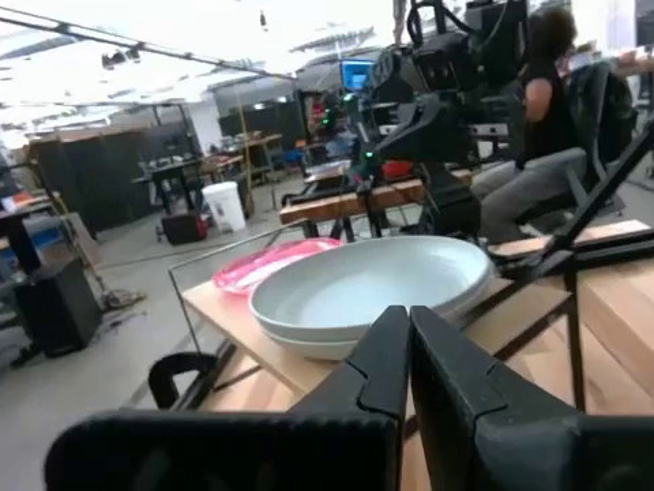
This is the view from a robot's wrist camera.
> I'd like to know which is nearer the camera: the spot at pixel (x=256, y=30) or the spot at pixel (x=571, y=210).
The spot at pixel (x=571, y=210)
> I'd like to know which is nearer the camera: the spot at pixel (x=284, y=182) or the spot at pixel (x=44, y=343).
The spot at pixel (x=44, y=343)
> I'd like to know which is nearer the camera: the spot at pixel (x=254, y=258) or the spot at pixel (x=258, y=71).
The spot at pixel (x=254, y=258)
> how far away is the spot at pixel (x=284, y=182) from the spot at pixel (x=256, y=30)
About 1.77 metres
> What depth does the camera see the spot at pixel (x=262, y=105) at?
About 5.45 metres
